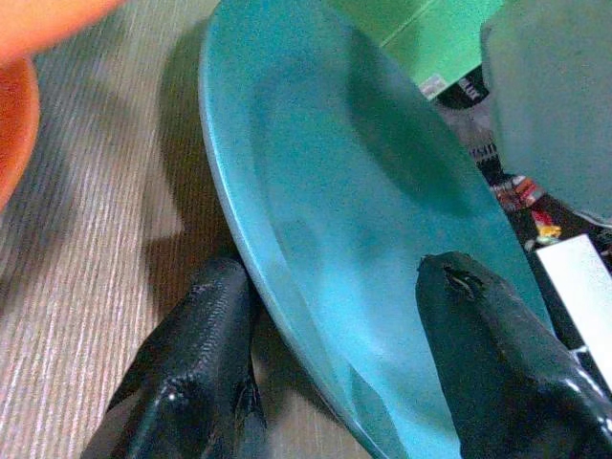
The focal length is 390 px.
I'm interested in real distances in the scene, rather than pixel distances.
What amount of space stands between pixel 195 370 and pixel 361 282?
3.80 inches

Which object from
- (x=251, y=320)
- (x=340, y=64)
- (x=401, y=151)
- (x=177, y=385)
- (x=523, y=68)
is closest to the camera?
(x=177, y=385)

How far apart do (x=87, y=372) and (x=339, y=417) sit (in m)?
0.054

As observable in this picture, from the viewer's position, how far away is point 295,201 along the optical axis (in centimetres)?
13.8

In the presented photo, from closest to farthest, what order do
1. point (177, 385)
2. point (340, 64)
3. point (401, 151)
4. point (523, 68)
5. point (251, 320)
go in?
point (177, 385), point (251, 320), point (523, 68), point (340, 64), point (401, 151)

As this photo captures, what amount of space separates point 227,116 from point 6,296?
66mm

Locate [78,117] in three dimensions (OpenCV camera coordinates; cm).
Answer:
(-6.3, -3.1, 10.6)

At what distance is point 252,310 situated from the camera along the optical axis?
0.276 ft

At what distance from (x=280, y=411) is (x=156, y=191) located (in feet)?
0.235

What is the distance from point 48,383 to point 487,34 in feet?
0.656

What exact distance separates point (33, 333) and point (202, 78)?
0.070 m

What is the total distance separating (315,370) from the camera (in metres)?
0.075

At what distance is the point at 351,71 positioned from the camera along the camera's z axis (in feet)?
0.650

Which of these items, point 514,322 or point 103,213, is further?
point 103,213

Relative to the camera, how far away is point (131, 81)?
124 mm

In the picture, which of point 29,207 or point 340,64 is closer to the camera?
point 29,207

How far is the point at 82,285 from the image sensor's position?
8.9 cm

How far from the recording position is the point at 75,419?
0.254ft

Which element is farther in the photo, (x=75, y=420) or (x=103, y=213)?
(x=103, y=213)

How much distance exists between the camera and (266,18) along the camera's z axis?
138mm

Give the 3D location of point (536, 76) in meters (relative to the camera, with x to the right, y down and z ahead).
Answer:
(0.089, -0.060, 0.151)

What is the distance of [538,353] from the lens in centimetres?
6.1

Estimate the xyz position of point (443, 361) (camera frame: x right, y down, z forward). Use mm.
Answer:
(29, 29, 84)
